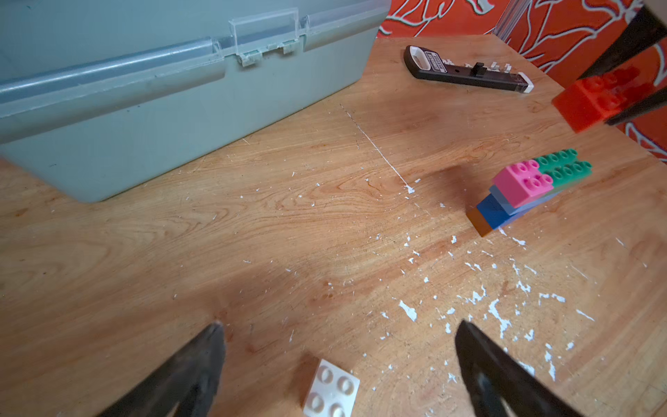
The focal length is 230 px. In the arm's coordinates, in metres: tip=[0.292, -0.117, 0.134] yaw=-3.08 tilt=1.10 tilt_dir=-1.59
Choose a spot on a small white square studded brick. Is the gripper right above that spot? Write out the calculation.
Small white square studded brick: pixel (331, 387)
Where the gripper would land: (314, 357)
Offset right in the picture ≈ 0.011 m
Offset up in the picture ≈ -0.019 m
Picture right, in the arm's axes = (cos(yaw), sin(yaw)) = (cos(-3.08), sin(-3.08)) = (-0.998, -0.062)
Picture up, in the arm's axes = (-sin(yaw), cos(yaw)) = (0.062, -0.998)
Move = offset right × picture right + offset up × picture up = 0.011 × (-0.998, -0.062) + (-0.019) × (0.062, -0.998) = (-0.012, 0.018) m
Target = tip + move = (0.292, -0.117) + (-0.012, 0.018) = (0.280, -0.099) m
Length of the move = √((-0.012)² + 0.018²) = 0.022 m
Lined up (within 0.02 m)? 0.022 ≥ 0.02, so no
